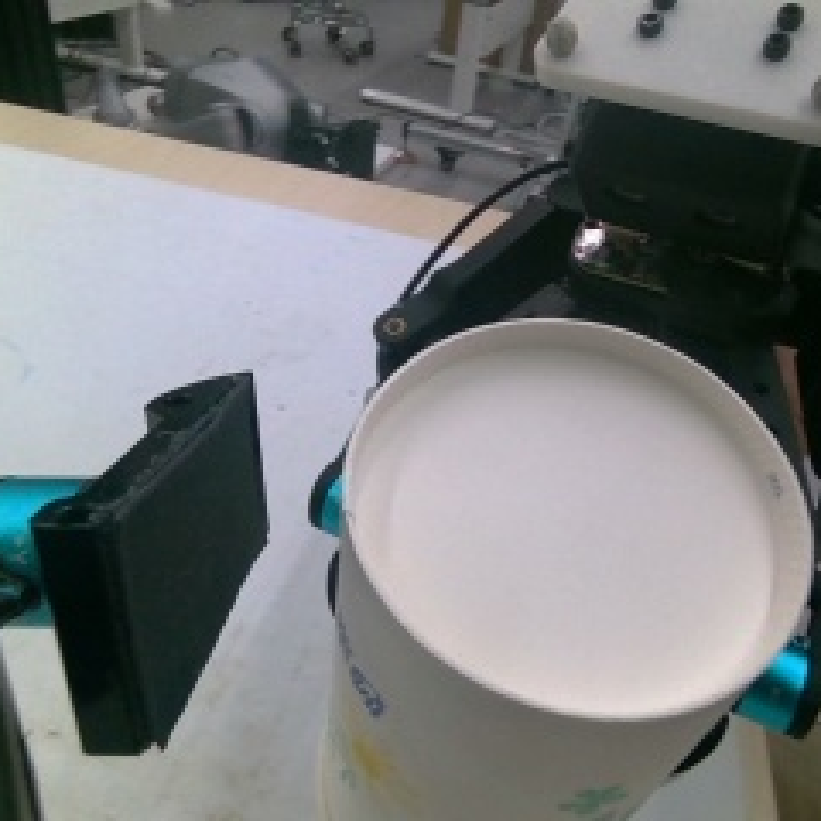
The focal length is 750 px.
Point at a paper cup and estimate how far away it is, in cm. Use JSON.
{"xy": [579, 538], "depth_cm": 8.5}
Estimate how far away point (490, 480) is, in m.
0.089
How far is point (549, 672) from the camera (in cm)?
7.7
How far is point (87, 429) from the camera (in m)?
0.299
